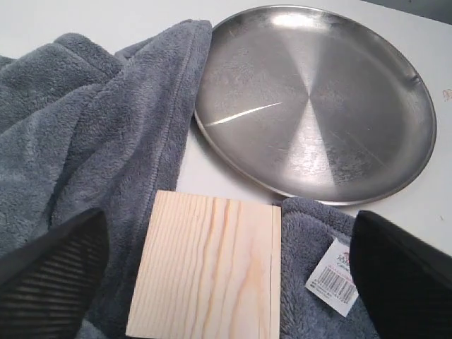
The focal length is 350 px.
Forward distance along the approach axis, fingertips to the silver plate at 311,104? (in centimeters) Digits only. 27.2
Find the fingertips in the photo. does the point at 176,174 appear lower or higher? higher
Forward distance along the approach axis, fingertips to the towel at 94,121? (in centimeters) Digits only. 18.1
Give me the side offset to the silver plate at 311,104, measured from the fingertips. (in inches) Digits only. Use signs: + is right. +3.7
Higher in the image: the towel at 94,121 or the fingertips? the towel at 94,121
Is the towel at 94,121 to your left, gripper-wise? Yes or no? yes
